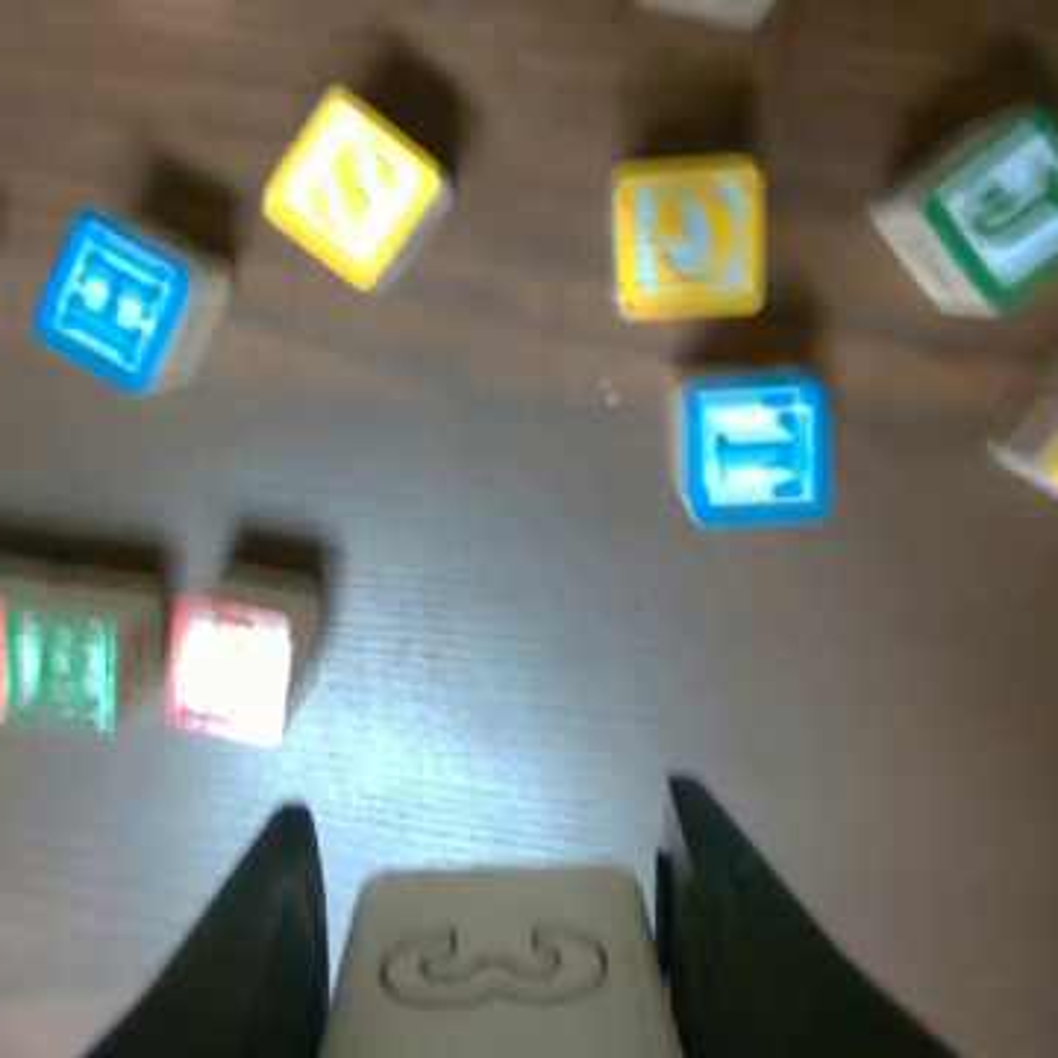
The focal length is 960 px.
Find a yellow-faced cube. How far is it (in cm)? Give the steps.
Position in the image: (689, 201)
Endpoints: (689, 160), (689, 315)
Apparent size = 315 - 160 = 155 px
Real size: about 3.2 cm
Depth = focal length * real size / apparent size = 960 * 3.2 / 155 = 19.8 cm
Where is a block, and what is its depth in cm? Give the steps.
Position in the image: (357, 201)
Endpoints: (292, 144), (421, 241)
Apparent size = sqrt((421 - 292)^2 + (241 - 144)^2) = 161 px
Real size: about 3.4 cm
Depth = focal length * real size / apparent size = 960 * 3.4 / 161 = 20.3 cm
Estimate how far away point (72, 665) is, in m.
0.242
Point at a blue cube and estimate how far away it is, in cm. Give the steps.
Position in the image: (747, 415)
Endpoints: (674, 452), (830, 445)
Apparent size = sqrt((830 - 674)^2 + (452 - 445)^2) = 156 px
Real size: about 3.4 cm
Depth = focal length * real size / apparent size = 960 * 3.4 / 156 = 20.9 cm
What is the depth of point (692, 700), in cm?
25.9
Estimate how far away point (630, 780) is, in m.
0.266
